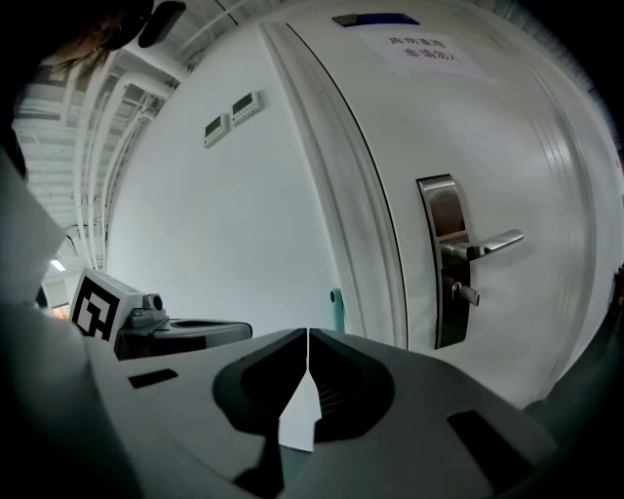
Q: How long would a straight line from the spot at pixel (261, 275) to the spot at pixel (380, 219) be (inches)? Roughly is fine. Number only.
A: 10
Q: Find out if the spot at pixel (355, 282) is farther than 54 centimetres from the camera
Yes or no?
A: no
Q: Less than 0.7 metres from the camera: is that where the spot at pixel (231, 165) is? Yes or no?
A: yes
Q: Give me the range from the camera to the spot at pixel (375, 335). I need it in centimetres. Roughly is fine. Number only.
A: 24
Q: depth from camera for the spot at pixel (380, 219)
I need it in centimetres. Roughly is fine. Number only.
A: 23
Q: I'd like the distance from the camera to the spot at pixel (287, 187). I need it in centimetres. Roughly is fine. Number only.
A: 27
